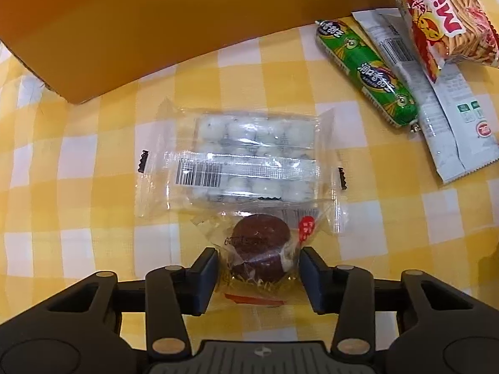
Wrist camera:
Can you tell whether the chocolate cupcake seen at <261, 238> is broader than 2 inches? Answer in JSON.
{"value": false}
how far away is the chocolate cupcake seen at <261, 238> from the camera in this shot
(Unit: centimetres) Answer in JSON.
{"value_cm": 14.2}
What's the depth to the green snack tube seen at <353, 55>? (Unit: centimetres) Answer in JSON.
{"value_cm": 17.5}
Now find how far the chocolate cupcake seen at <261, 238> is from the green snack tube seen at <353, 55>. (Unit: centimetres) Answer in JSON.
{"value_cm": 12.0}
